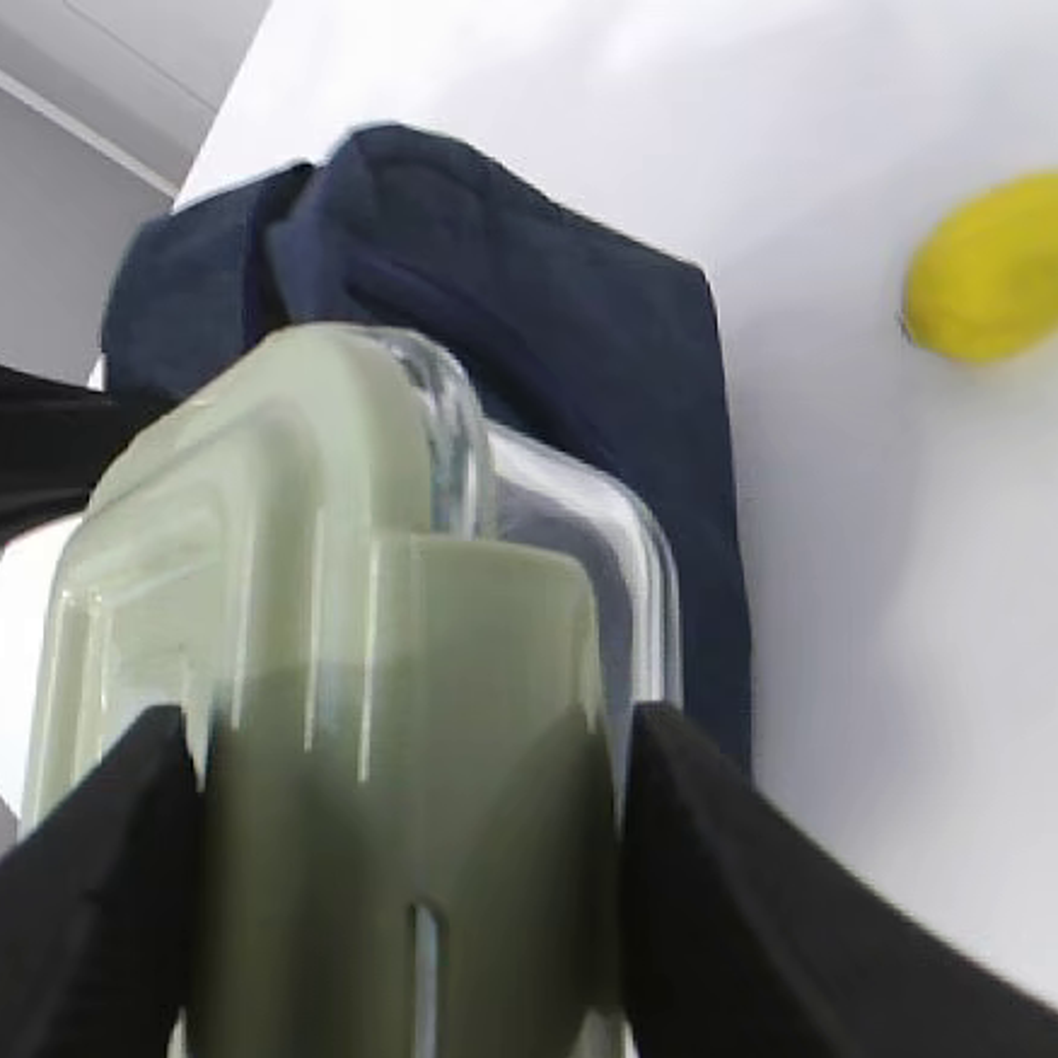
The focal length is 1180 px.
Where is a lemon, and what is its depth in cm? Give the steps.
Location: (1015, 264)
Edge pixels: (969, 204), (1053, 330)
Size in the image = sqrt((1053 - 969)^2 + (330 - 204)^2) = 151 px
Actual size ≈ 4.9 cm
Distance = focal length * actual size / size in the image = 1180 * 4.9 / 151 = 38.3 cm
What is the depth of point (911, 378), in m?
0.42
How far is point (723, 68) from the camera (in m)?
0.54
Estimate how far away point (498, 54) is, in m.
0.67
